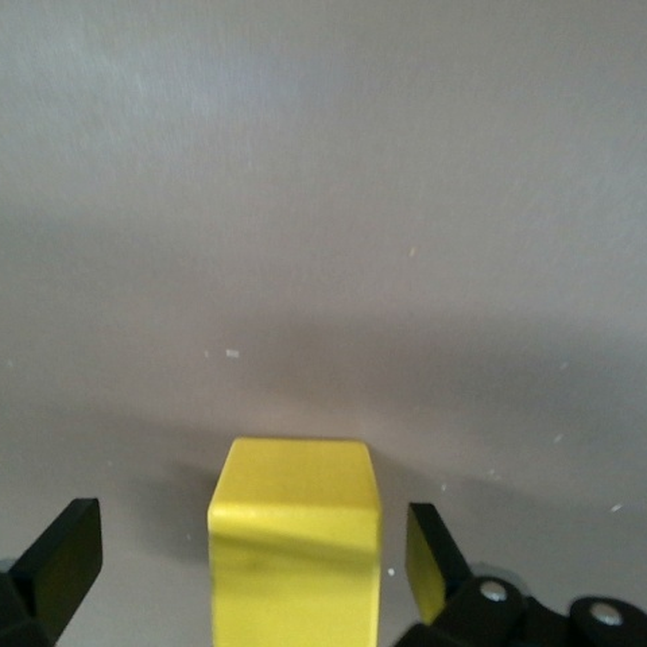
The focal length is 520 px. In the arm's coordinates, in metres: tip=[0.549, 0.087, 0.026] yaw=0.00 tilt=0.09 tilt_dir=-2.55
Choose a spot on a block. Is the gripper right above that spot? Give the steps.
Block: pixel (294, 508)
Spot straight below the gripper: (258, 515)
Error right in the image ≈ 0.013 m
Error up in the image ≈ 0.011 m
Image right, in the arm's axes = (cos(yaw), sin(yaw)) = (cos(0.00), sin(0.00)) = (1.000, 0.000)
Image up, in the arm's axes = (-sin(yaw), cos(yaw)) = (0.000, 1.000)
Move = error right * image right + error up * image up = 0.013 * (1.000, 0.000) + 0.011 * (0.000, 1.000) = (0.013, 0.011) m
Goal = tip + move = (0.549, 0.087) + (0.013, 0.011) = (0.562, 0.098) m
Distance to move = sqrt(0.013^2 + 0.011^2) = 0.017 m
Lined up (within 0.02 m)? 0.017 < 0.02, so yes
